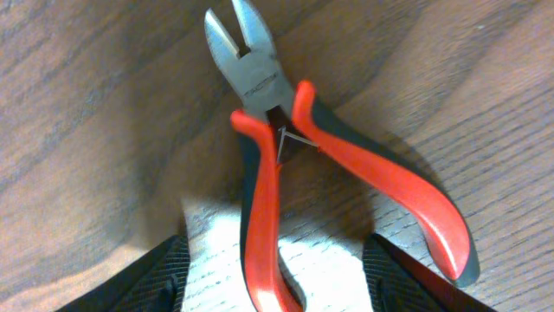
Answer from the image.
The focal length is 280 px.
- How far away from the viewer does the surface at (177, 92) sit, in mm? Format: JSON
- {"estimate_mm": 82}
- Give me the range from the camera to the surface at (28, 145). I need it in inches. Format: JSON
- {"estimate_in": 3.5}
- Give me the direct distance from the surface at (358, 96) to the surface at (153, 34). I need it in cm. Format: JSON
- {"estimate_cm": 6.1}
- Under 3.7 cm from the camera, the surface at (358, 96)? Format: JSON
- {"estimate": false}
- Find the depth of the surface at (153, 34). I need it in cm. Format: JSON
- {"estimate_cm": 7.8}
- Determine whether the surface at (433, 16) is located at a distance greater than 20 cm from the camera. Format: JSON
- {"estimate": false}
